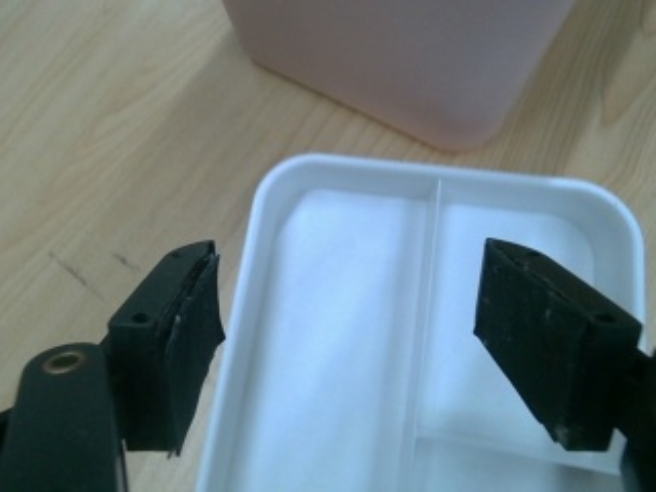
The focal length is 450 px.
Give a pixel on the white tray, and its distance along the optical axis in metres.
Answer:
[277, 206], 0.221 metres

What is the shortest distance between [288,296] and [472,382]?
3.59 inches

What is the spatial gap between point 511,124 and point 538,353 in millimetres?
175

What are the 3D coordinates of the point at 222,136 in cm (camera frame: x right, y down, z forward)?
(-5.7, -5.9, 23.6)

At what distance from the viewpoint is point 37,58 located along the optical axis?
0.259 meters

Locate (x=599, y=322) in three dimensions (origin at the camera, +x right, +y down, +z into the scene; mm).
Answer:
(42, 12, 70)

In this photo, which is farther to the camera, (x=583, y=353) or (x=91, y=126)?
(x=91, y=126)

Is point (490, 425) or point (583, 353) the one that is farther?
point (490, 425)

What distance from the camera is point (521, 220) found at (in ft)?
0.709

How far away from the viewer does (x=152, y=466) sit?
0.195 m

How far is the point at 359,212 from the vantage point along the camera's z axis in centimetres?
22.1

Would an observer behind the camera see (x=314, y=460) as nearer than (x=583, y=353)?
No

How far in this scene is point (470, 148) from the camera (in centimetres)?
22.2

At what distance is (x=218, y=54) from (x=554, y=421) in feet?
0.801

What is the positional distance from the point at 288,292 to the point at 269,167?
6.6 cm

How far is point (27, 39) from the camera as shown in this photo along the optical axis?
10.38 inches

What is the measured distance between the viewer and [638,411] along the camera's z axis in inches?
2.72

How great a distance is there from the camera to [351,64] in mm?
197
